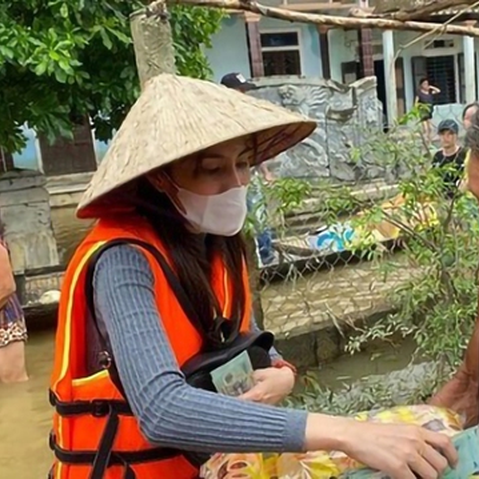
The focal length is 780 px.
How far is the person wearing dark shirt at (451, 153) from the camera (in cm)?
326.0
